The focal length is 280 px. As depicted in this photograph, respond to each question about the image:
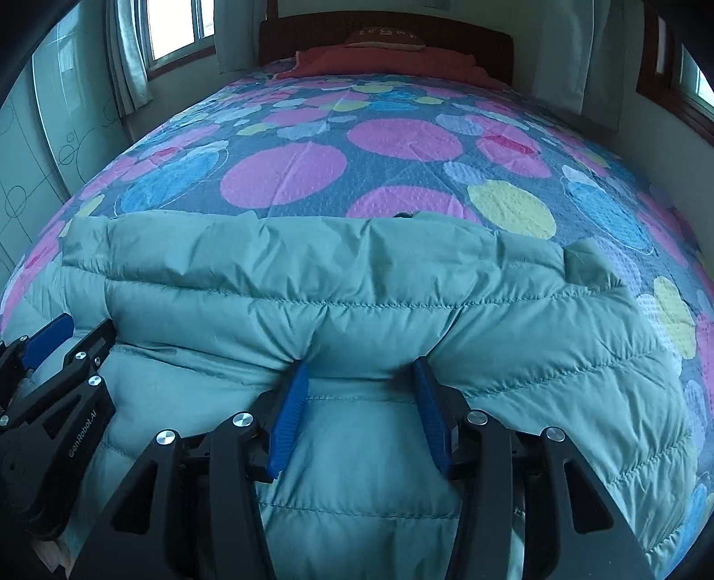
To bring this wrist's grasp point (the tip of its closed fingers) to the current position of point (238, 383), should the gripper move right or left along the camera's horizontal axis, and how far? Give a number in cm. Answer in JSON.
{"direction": "left", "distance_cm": 5.1}

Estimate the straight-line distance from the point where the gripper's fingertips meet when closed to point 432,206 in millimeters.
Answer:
152

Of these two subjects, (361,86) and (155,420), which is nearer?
(155,420)

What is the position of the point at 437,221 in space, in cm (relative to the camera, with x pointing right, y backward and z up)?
(4.3, -14.6, 4.4)

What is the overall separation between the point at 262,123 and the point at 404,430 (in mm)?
477

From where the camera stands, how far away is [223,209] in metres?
0.210

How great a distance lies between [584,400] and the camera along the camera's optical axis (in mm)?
90

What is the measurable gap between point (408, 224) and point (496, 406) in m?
0.096

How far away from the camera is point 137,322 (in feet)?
0.326

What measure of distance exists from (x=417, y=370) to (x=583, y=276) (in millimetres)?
138

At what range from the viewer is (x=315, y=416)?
0.331 feet

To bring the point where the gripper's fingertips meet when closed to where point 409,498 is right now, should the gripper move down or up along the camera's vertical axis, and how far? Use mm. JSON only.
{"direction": "down", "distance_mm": 33}

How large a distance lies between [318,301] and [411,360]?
46mm

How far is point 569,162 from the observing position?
1.073ft

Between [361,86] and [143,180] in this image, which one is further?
[361,86]

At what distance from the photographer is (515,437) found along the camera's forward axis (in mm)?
67

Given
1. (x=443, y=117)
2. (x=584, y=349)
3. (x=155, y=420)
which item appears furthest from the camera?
(x=443, y=117)

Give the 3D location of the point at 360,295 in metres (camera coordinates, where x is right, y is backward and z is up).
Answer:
(0.000, -0.116, 0.002)

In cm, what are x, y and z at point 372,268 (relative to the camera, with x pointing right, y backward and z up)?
(0.5, -12.0, 1.4)

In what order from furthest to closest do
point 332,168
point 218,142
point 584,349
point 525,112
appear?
1. point 525,112
2. point 218,142
3. point 332,168
4. point 584,349

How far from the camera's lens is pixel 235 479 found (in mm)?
49

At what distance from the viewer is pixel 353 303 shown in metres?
0.115

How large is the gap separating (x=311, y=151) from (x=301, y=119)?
6.39 inches

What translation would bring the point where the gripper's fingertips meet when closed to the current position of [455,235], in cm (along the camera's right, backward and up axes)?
(4.9, -0.9, 7.2)

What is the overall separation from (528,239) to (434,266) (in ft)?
0.266

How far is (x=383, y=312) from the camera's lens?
11.4 cm

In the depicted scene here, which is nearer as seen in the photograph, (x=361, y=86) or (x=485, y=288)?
(x=485, y=288)
